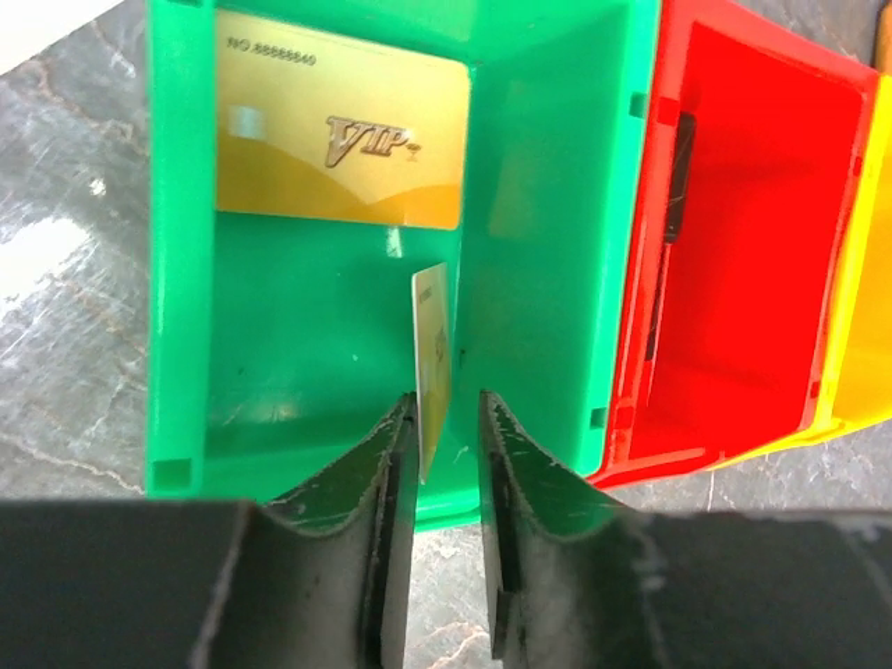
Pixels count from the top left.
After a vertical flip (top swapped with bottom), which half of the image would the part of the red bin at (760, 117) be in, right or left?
Right
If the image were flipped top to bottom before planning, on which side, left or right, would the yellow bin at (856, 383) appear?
Right
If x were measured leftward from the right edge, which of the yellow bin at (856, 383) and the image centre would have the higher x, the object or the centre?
The centre
